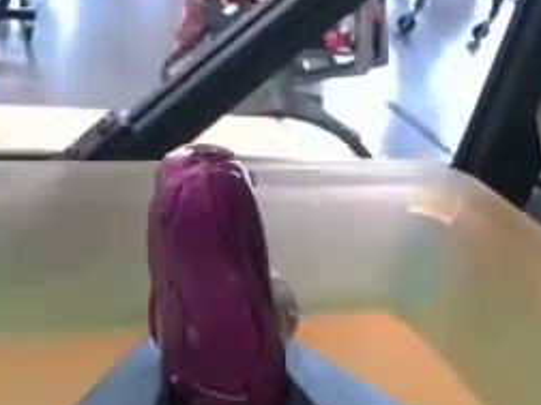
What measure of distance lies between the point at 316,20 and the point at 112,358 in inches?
5.65

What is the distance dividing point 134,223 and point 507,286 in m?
0.136

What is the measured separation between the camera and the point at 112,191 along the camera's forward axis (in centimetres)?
23.2

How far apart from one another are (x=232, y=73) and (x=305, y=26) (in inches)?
1.23

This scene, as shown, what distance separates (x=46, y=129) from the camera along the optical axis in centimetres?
38.1

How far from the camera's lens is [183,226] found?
90mm

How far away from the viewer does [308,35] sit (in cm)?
26.8

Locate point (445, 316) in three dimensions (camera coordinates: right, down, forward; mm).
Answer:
(68, 46, 290)

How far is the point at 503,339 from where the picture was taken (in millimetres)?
265

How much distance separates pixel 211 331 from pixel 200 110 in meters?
0.191

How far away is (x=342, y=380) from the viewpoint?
0.089 m

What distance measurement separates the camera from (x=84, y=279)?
0.240 meters

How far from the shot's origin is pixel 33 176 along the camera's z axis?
0.219 metres

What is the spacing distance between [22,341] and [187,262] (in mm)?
168

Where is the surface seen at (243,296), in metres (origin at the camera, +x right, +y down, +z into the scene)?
(-0.004, 0.012, 0.090)

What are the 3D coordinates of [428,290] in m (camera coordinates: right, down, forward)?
(0.063, 0.037, 0.296)

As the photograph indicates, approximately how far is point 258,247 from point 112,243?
6.12 inches

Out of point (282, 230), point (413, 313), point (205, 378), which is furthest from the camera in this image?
point (413, 313)

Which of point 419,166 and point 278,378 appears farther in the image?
point 419,166

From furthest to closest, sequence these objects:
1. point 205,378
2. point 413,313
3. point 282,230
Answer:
point 413,313 → point 282,230 → point 205,378

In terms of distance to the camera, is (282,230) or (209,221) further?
(282,230)

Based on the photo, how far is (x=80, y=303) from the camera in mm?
242

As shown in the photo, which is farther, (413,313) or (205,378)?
(413,313)
